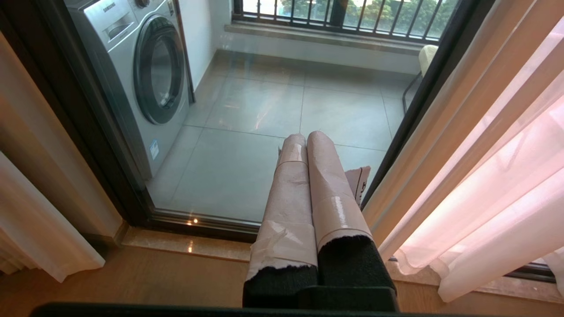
**What's the distance to the spot at (34,52) from the camera position? No need to be exact.**
That's 61 cm.

**What's the range from the camera to the spot at (510,243)? No need to be exact.**
Maybe 75 cm.

**How much farther off is the spot at (94,222) than the spot at (42,111)? No need to be exact.**
Roughly 26 cm.

